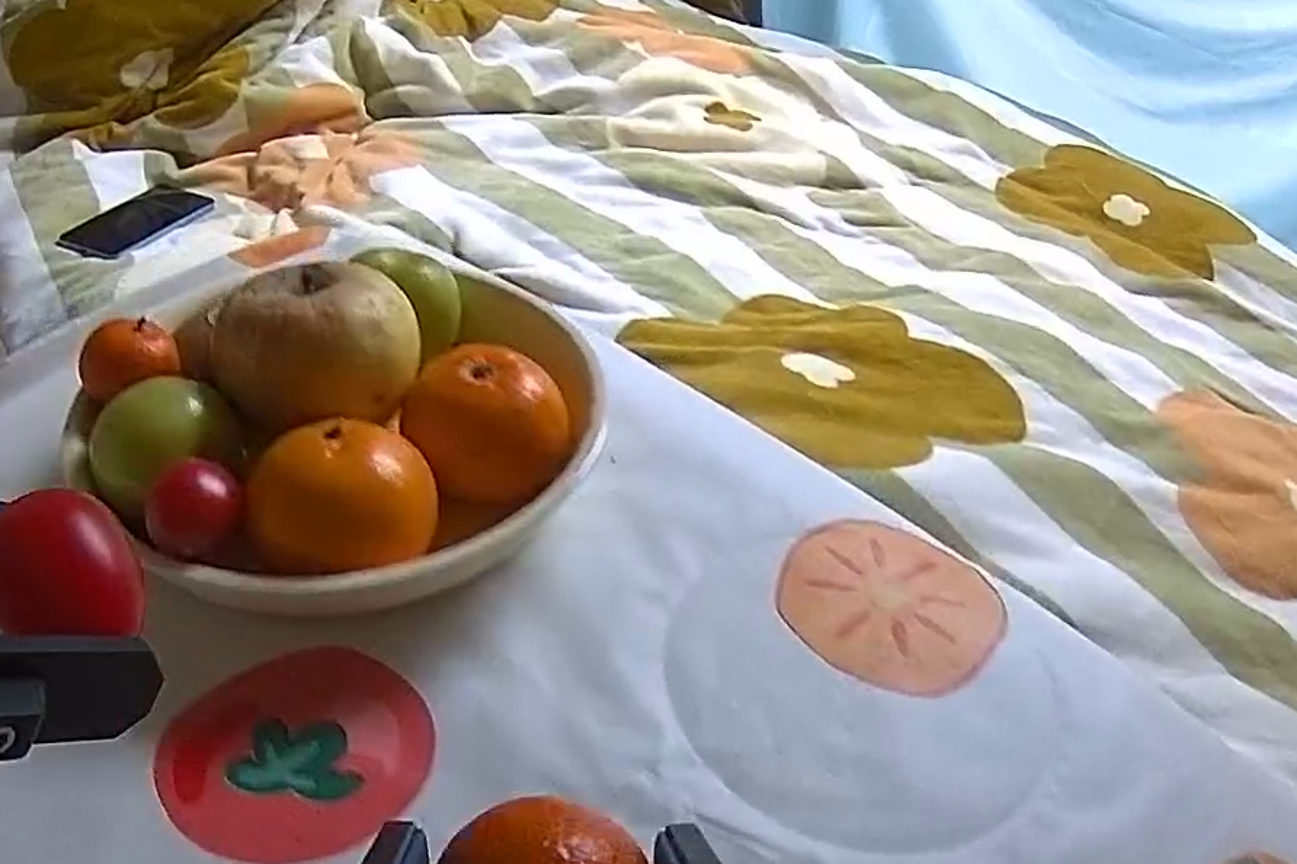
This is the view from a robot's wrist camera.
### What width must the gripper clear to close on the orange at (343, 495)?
5.9 cm.

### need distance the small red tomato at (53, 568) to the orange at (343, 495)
15.9 cm.

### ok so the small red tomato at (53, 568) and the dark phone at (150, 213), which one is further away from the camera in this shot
The dark phone.

